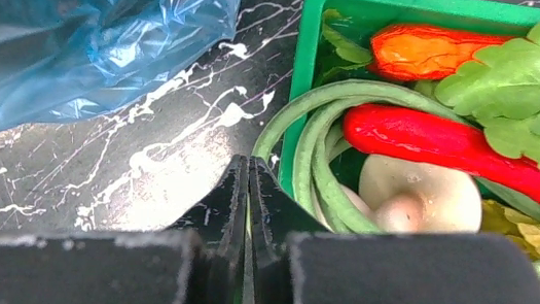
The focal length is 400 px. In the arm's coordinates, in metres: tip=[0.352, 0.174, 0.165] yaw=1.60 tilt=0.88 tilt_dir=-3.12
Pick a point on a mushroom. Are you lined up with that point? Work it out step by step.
Mushroom: at (412, 197)
Where the gripper would land, going straight down: (251, 142)
Gap right in the picture ~ 0.102 m
Gap up in the picture ~ -0.033 m
Picture right, in the arm's axes = (cos(yaw), sin(yaw)) = (cos(1.60), sin(1.60)) = (-0.029, 1.000)
Picture up, in the arm's axes = (-sin(yaw), cos(yaw)) = (-1.000, -0.029)
Move = gap right * picture right + gap up * picture up = 0.102 * (-0.029, 1.000) + (-0.033) * (-1.000, -0.029) = (0.030, 0.103) m
Goal = tip + move = (0.352, 0.174) + (0.030, 0.103) = (0.382, 0.277) m
Distance to move = sqrt(0.030**2 + 0.103**2) = 0.107 m
Lined up (within 0.02 m)? 0.107 >= 0.02, so no
